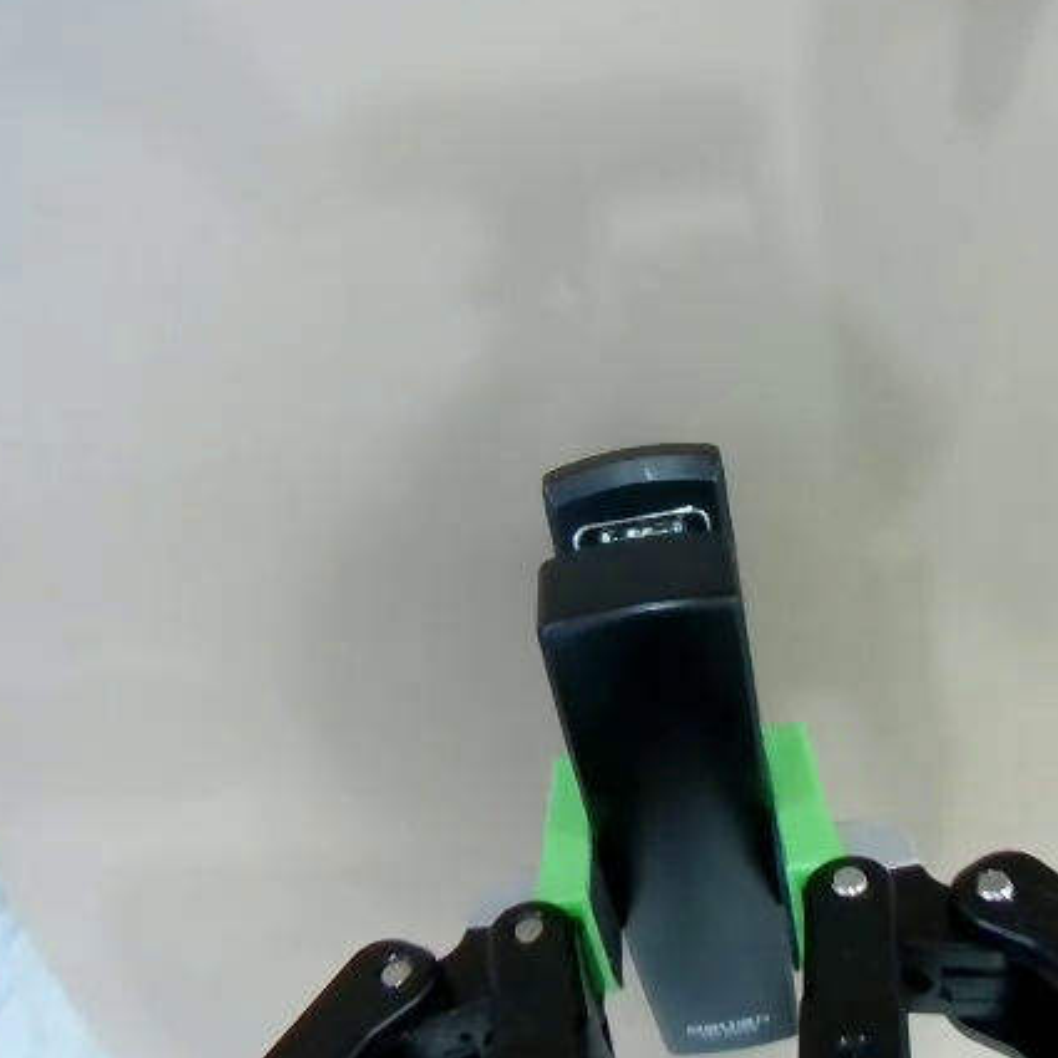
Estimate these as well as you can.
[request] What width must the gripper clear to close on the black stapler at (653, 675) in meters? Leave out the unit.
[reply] 0.026
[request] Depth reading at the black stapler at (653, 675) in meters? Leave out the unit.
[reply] 0.117
